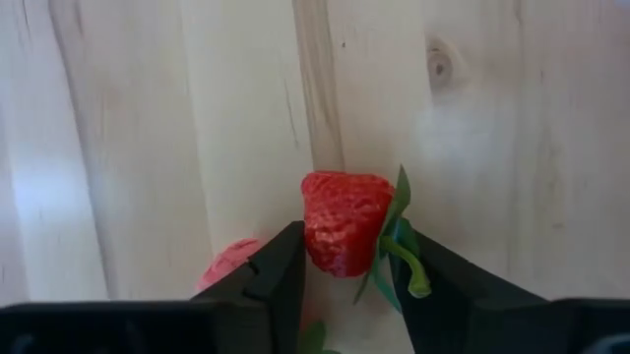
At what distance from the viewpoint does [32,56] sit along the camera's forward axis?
5.15 inches

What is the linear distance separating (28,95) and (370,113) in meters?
0.14

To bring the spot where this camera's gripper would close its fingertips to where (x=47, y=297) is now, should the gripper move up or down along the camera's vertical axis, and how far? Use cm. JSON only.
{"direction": "down", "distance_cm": 3.2}

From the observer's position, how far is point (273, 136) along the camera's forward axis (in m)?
0.12

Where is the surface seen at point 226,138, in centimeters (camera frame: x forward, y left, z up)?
(12.0, 3.4, 1.6)

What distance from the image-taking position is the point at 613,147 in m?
0.10

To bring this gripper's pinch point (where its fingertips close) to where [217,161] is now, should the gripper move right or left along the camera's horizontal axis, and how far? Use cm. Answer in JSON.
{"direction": "left", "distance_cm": 4.9}

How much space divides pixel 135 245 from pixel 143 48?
0.08 m

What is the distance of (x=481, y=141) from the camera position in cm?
10.8

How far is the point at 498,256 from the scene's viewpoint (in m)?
0.11

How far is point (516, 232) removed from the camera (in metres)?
0.11

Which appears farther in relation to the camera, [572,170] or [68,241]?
[68,241]

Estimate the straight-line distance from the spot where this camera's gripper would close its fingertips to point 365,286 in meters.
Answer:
0.02

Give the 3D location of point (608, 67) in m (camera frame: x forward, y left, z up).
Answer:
(0.100, -0.092, 0.036)

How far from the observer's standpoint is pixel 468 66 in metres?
0.11

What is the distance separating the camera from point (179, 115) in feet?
0.40

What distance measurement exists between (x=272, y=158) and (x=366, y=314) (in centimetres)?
6.7

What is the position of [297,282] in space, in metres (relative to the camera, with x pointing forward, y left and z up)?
(0.085, 0.005, -0.027)

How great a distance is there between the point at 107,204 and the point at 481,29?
0.15m

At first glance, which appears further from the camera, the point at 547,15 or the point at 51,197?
the point at 51,197

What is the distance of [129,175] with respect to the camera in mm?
128

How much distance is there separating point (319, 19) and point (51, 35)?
0.11 m

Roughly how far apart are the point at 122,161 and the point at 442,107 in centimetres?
12.4

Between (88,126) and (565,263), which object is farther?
(88,126)

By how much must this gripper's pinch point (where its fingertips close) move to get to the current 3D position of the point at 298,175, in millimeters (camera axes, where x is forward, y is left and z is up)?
(8, 17, 21)
